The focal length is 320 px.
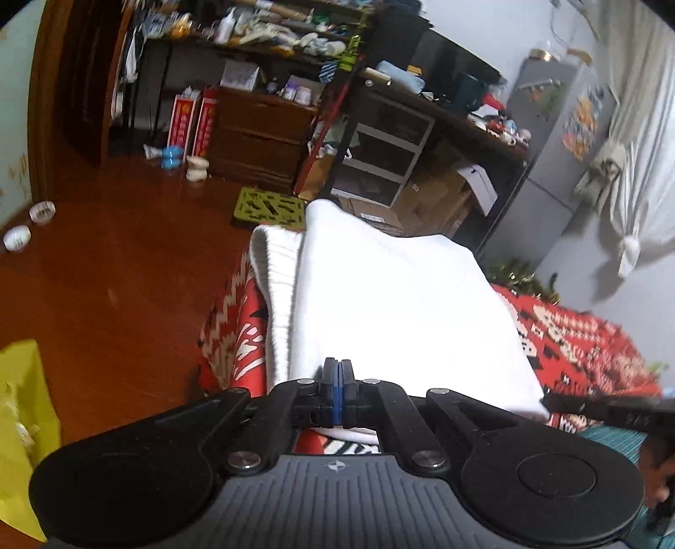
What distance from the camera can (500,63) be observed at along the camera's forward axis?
1.39m

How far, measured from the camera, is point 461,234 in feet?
5.78

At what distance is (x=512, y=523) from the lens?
37 millimetres

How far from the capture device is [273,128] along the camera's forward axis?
53.33 inches

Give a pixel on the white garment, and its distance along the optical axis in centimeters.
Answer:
(392,313), 22.4 centimeters

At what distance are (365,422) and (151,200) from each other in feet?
4.63

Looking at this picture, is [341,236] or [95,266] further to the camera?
[95,266]

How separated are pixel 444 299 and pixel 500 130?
1.52 meters

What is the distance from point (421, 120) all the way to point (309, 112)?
655mm

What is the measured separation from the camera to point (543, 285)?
1778mm

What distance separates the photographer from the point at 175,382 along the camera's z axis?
680 millimetres

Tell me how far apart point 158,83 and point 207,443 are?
85.28 inches

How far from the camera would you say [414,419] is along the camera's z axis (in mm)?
77

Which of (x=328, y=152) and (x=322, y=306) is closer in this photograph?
(x=322, y=306)

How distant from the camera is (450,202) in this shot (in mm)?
1560

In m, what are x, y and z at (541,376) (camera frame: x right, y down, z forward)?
(0.242, 0.097, 0.309)

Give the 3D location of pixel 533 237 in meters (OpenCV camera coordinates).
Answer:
(1.174, -0.344, 1.610)

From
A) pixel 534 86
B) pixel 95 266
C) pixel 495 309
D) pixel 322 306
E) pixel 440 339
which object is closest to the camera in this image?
pixel 322 306
